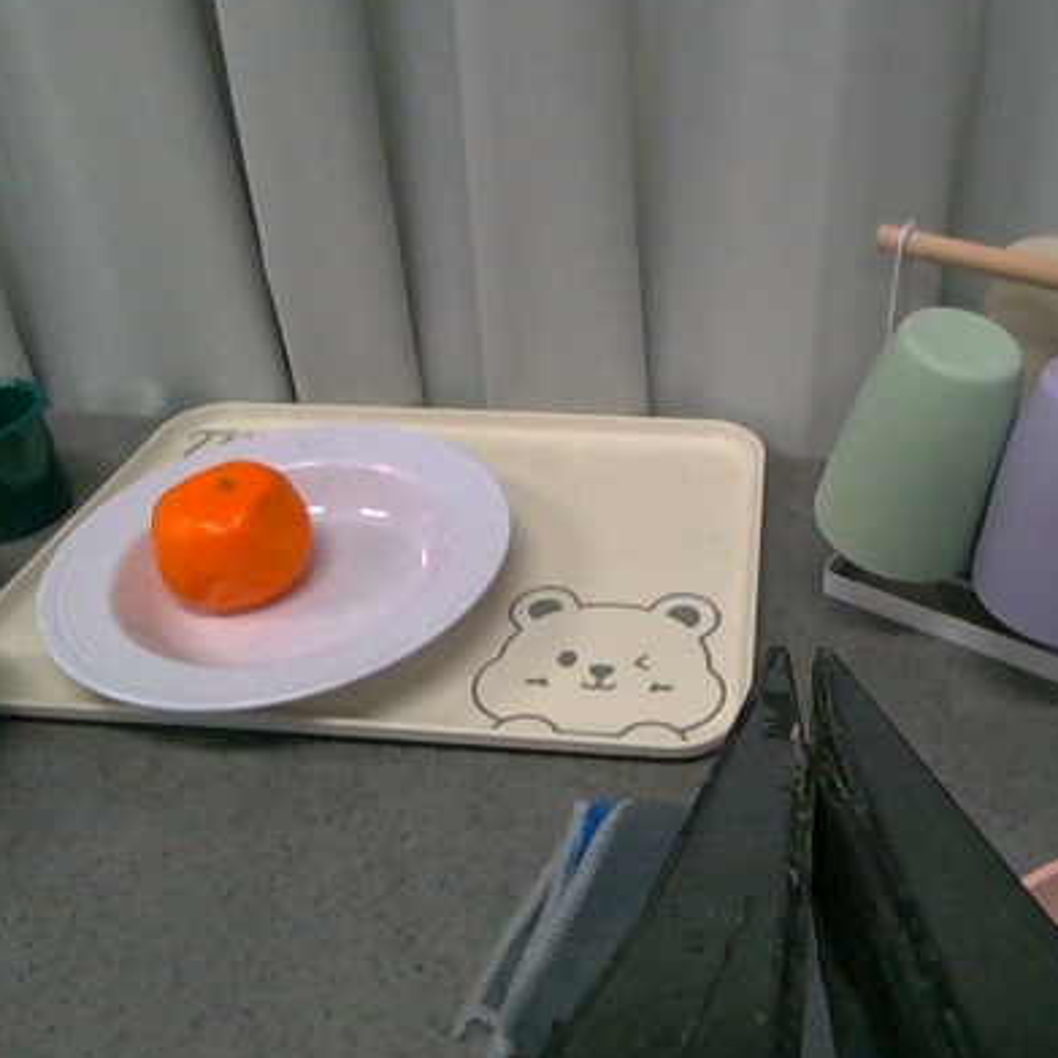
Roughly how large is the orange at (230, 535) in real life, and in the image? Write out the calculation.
Physical span ≈ 7.1 cm
Edges: (209, 470), (254, 606)
Span in pixels = √((254 - 209)² + (606 - 470)²) = 143 px
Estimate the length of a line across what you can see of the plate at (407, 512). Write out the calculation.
Physical span ≈ 22.2 cm
Edges: (45, 636), (504, 499)
Span in pixels = √((504 - 45)² + (636 - 499)²) = 479 px
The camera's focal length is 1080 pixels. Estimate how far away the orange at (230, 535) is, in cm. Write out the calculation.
Distance = focal length × physical span / span in pixels = 1080 × 7.1 / 143 = 53.6 cm
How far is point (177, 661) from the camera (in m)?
0.494
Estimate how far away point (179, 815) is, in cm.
44.1
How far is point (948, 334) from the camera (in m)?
0.457
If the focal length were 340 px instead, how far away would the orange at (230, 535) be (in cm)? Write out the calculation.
Distance = focal length × physical span / span in pixels = 340 × 7.1 / 143 = 16.9 cm
